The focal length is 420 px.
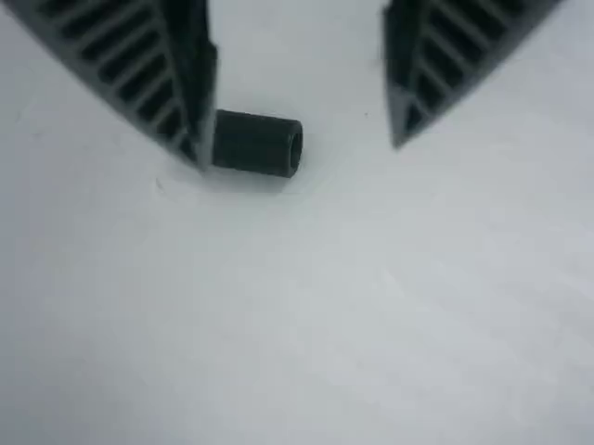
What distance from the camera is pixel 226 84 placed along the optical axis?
0.765 ft
